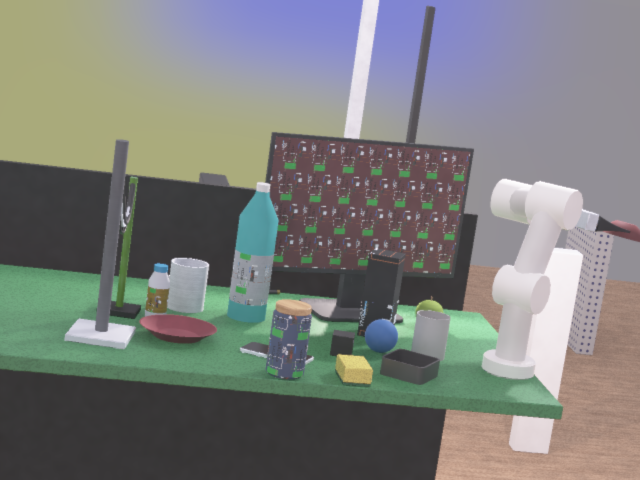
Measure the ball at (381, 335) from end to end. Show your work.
Actual size ≈ 7.2 cm
Edge pixels: (381, 319), (381, 352)
Size in pixels = 352 − 319 = 33 px
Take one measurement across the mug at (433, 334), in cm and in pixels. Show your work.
Actual size ≈ 7.2 cm
Edge pixels: (414, 332), (447, 337)
Size in pixels = √((447 − 414)² + (337 − 332)²) = 33 px
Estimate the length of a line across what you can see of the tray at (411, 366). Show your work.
Actual size ≈ 12.1 cm
Edge pixels: (382, 359), (437, 373)
Size in pixels = √((437 − 382)² + (373 − 359)²) = 57 px
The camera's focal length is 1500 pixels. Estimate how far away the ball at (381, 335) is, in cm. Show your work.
Distance from the camera = focal length × actual size / size in pixels = 1500 × 7.2 / 33 = 327.3 cm
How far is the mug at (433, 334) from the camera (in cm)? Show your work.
Distance from the camera = focal length × actual size / size in pixels = 1500 × 7.2 / 33 = 327.3 cm
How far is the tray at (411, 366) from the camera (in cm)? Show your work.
Distance from the camera = focal length × actual size / size in pixels = 1500 × 12.1 / 57 = 318.4 cm
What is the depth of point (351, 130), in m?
6.56
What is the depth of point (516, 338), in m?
3.22
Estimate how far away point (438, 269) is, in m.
3.65
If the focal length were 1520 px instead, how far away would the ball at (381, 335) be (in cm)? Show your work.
Distance from the camera = focal length × actual size / size in pixels = 1520 × 7.2 / 33 = 331.6 cm
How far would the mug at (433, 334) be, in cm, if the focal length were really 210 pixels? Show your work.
Distance from the camera = focal length × actual size / size in pixels = 210 × 7.2 / 33 = 45.8 cm
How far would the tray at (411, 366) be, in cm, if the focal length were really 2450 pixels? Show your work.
Distance from the camera = focal length × actual size / size in pixels = 2450 × 12.1 / 57 = 520.1 cm
